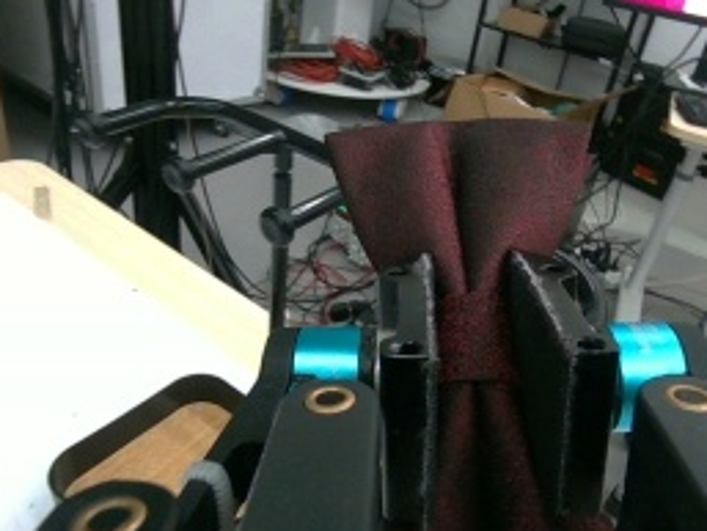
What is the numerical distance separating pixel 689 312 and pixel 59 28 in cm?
176.6

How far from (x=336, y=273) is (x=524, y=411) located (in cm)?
162.3

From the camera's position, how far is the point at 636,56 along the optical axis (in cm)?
252.7

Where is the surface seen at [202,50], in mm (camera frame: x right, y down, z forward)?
(-523, -752, 2172)

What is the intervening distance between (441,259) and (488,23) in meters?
3.08

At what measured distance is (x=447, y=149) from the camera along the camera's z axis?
0.12 meters

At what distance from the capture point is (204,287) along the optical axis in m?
0.49

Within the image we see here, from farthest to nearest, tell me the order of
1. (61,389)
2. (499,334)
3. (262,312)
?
(262,312) → (61,389) → (499,334)

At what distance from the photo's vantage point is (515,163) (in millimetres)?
115

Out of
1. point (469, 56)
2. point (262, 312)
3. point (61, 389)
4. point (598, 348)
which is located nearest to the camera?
point (598, 348)

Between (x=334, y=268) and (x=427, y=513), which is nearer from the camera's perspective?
(x=427, y=513)

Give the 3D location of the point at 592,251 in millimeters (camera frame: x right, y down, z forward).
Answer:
(780, -45, 1883)

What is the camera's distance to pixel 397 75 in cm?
293.1

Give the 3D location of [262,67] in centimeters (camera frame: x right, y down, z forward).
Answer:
(-34.6, -77.2, 239.7)

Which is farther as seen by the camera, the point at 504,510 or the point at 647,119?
the point at 647,119

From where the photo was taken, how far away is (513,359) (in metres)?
0.10

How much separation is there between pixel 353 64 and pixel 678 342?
2.88m

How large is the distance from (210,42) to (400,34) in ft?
4.10

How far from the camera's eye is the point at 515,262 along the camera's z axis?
0.348 feet

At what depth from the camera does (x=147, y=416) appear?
1.082 ft

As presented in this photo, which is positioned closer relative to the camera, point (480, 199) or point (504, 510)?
point (504, 510)

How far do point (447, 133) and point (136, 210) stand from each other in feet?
4.68

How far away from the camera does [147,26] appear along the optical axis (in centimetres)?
119.0
